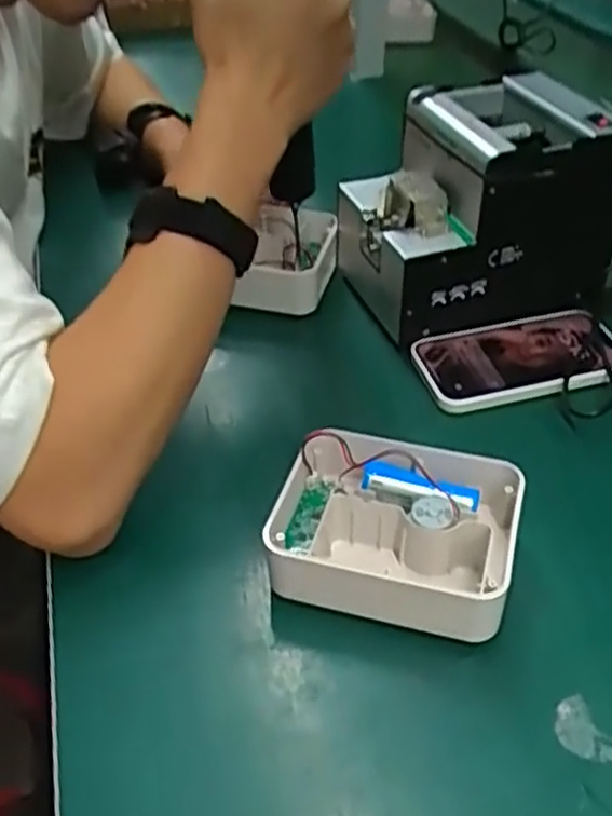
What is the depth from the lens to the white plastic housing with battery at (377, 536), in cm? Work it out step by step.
Edge pixels: (273, 503), (514, 559)
True size across the view: about 13.6 cm
Size in the image = sqrt((514 - 273)^2 + (559 - 503)^2) = 247 px
Focal length: about 790 px
Depth = focal length * true size / size in the image = 790 * 13.6 / 247 = 43.5 cm
